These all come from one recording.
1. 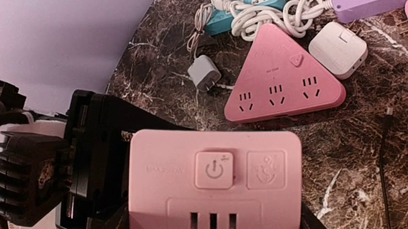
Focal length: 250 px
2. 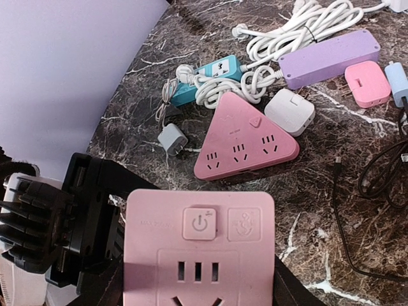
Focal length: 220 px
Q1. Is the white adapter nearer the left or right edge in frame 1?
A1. right

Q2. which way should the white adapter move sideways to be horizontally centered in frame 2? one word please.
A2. left

